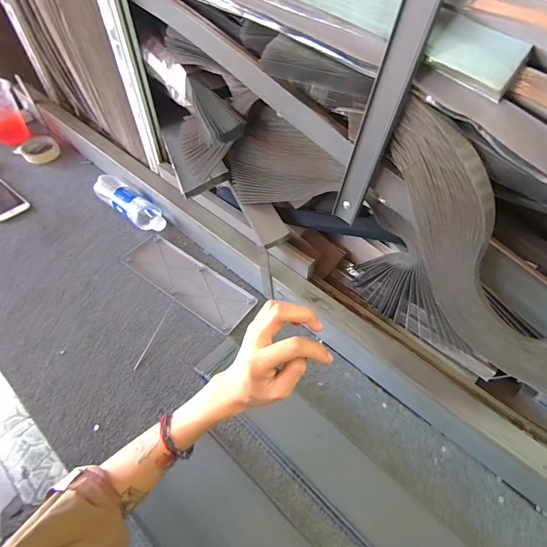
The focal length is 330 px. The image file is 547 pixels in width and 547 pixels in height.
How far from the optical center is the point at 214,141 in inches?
18.23

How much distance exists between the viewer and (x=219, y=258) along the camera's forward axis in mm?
734

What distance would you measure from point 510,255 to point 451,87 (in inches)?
6.97

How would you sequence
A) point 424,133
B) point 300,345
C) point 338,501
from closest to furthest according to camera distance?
point 300,345
point 424,133
point 338,501

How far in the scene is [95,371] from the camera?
570 millimetres

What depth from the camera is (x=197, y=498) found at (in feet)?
1.513

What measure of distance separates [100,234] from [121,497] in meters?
0.608

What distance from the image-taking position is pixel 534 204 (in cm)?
31.2

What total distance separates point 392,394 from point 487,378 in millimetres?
146

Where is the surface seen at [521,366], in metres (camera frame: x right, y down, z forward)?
(0.265, 0.099, 0.347)

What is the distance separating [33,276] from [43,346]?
0.195m

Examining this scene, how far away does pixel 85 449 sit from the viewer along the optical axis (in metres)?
0.498

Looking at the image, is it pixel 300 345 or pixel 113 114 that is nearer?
pixel 300 345

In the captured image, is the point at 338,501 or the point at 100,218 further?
the point at 100,218

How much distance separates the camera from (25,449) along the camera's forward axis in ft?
4.973

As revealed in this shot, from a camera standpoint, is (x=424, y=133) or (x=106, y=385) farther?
(x=106, y=385)

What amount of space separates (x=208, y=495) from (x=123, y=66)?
28.63 inches

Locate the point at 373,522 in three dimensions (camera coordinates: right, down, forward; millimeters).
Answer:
(137, 339, 443)

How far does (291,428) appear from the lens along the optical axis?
507 mm

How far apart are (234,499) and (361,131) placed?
0.507 metres

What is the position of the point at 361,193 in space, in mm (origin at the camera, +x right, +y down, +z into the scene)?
(109, -99, 407)

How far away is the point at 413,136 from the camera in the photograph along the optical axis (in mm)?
331

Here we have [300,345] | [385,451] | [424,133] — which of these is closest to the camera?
[300,345]
